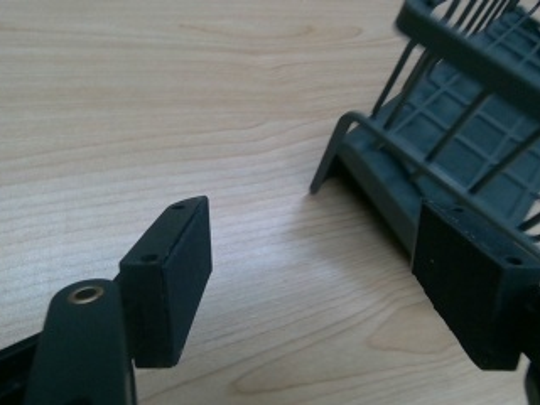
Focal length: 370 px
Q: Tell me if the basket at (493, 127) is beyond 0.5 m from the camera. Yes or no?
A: no
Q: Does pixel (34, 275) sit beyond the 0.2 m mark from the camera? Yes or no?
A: no
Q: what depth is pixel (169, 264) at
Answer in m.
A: 0.071
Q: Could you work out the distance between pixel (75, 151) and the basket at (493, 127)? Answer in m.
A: 0.231
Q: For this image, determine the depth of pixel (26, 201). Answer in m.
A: 0.164
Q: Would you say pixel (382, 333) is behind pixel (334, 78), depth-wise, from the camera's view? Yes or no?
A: no
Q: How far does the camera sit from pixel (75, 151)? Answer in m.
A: 0.182
